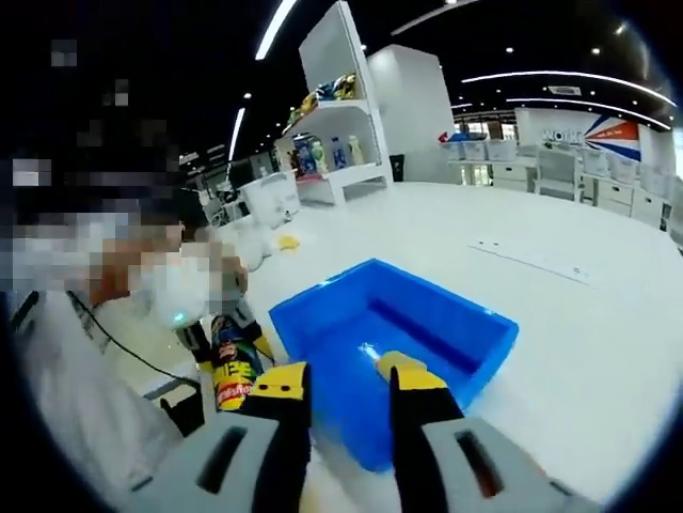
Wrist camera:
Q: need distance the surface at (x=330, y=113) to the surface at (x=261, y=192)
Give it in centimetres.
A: I get 56.0 cm.
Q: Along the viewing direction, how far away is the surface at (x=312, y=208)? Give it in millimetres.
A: It's roughly 1178 mm from the lens.
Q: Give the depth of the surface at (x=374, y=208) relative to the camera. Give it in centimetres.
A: 88.2 cm from the camera.
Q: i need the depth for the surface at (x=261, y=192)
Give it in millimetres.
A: Looks like 1014 mm.
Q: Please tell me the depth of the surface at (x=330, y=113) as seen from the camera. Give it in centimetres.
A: The camera is 103.1 cm from the surface at (x=330, y=113).
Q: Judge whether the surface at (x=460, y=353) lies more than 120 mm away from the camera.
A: yep
